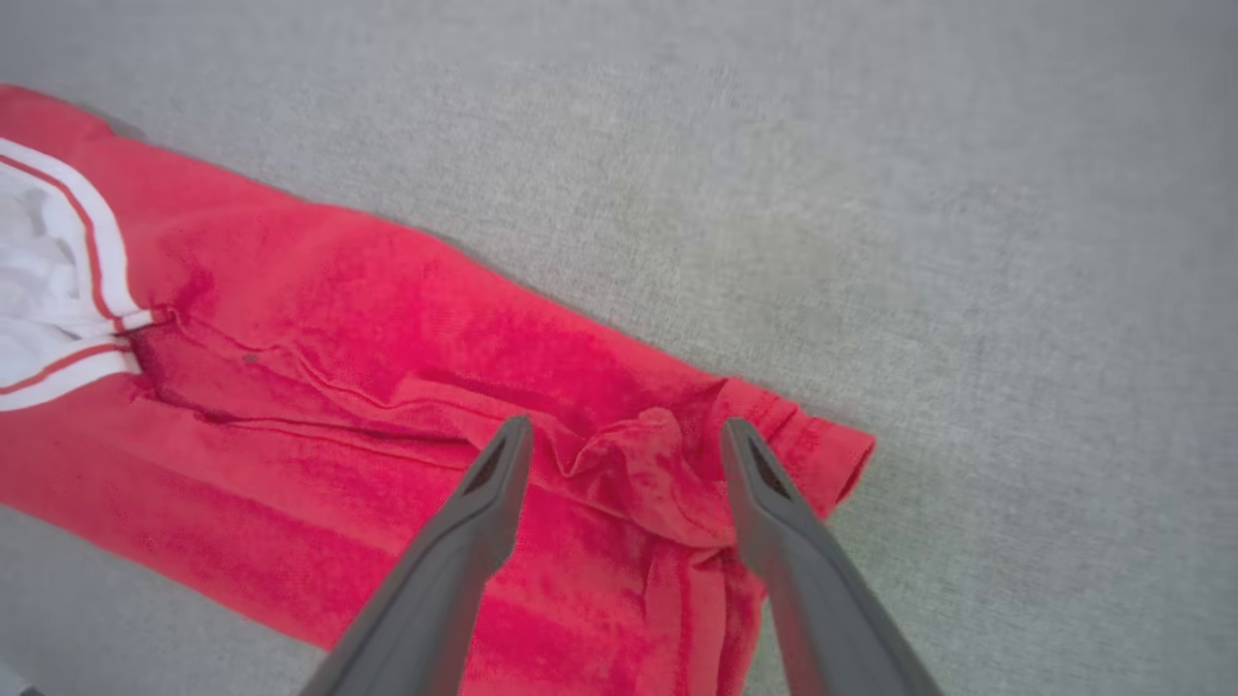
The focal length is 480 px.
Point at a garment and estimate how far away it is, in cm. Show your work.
Position in the image: (277, 361)
Edge pixels: (273, 626), (446, 246)
Size in pixels = √((446 − 273)² + (626 − 246)²) = 418 px
Physical size ≈ 15.7 cm
Distance from the camera = focal length × physical size / size in pixels = 480 × 15.7 / 418 = 18.0 cm
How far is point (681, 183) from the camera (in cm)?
19.8
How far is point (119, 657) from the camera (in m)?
0.194
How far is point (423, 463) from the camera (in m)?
0.171
